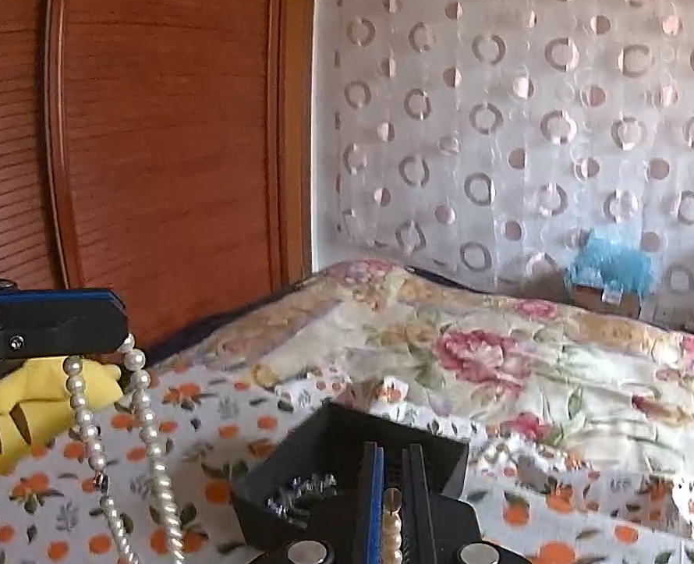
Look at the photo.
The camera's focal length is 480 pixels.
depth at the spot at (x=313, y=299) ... 137 cm.
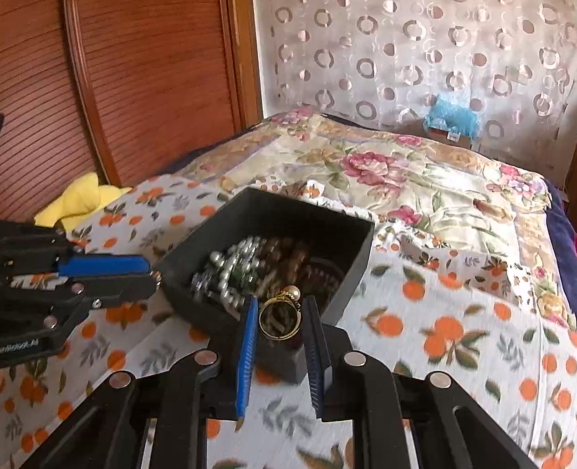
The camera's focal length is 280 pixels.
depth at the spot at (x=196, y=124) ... 108 cm.
